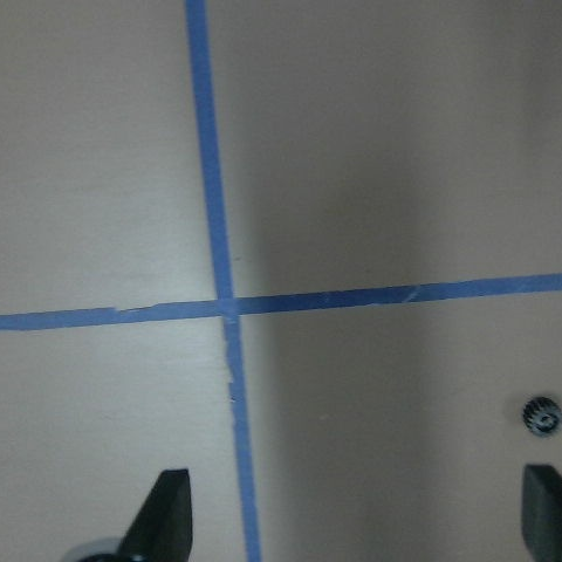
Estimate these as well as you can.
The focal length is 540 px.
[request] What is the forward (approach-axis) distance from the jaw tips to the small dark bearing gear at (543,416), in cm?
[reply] Estimated 16.2 centimetres.
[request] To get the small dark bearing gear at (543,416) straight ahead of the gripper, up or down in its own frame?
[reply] Move the gripper down.
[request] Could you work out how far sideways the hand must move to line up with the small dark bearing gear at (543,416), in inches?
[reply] Just about 5.0 inches right.
